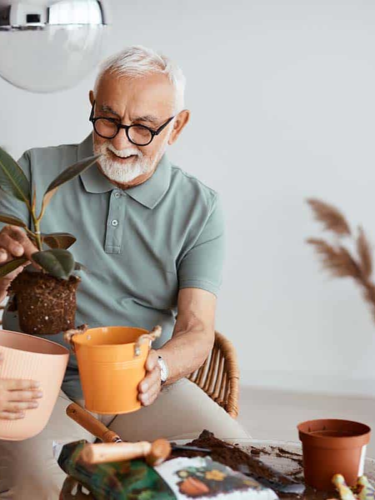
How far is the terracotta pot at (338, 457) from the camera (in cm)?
119.2
